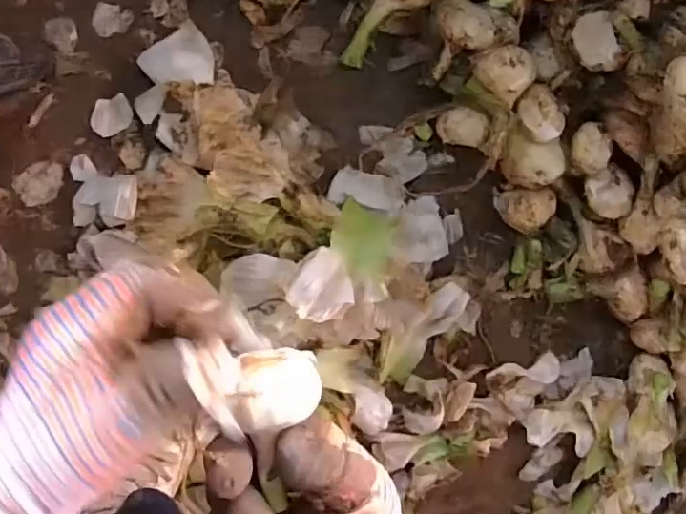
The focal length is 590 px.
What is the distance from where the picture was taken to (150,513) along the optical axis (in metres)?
0.321

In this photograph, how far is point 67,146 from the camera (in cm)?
41.0

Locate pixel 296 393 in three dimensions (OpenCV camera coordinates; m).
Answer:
(-0.019, 0.059, 0.249)

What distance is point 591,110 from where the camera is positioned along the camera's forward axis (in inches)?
17.04

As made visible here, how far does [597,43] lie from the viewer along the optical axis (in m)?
0.392

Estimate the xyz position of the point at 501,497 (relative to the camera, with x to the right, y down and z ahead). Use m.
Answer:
(0.177, 0.247, 0.569)

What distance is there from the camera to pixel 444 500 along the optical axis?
0.552 m

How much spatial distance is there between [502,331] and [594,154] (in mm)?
178

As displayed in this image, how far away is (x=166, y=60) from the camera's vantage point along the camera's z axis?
386mm

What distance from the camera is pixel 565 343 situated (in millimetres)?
528

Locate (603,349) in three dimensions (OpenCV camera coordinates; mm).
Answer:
(264, 84, 540)

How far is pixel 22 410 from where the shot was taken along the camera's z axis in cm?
20.3

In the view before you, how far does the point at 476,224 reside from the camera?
19.14 inches
